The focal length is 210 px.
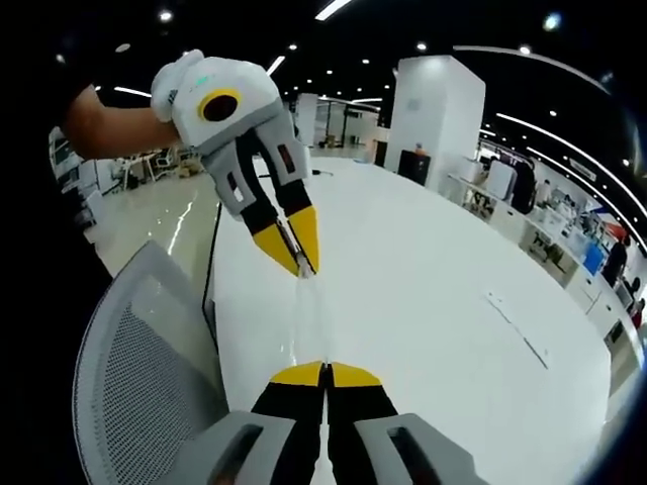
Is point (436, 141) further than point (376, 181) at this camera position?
Yes

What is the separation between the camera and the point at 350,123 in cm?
568.8

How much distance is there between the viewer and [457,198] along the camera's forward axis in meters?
2.828

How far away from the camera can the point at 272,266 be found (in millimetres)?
449

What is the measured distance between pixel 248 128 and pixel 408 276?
0.441 m

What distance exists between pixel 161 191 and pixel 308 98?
509.7cm

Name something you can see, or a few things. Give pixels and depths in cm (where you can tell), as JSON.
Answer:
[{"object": "counter", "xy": [425, 293], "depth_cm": 42.8}, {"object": "bag", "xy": [311, 313]}]

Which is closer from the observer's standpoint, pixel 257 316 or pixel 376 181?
pixel 257 316

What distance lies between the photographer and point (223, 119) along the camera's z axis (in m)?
0.114

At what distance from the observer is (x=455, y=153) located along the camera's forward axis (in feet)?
7.886

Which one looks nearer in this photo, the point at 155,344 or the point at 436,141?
the point at 155,344

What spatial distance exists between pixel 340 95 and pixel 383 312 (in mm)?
7385

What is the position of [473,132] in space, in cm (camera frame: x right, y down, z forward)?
(227.4, -193.9, 224.8)

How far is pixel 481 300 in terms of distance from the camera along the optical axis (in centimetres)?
41.9

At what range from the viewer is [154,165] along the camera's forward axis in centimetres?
381.8

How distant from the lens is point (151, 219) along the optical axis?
2.460 metres

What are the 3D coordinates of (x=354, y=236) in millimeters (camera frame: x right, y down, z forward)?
(85, -65, 588)

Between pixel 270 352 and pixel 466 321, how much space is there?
0.382 m
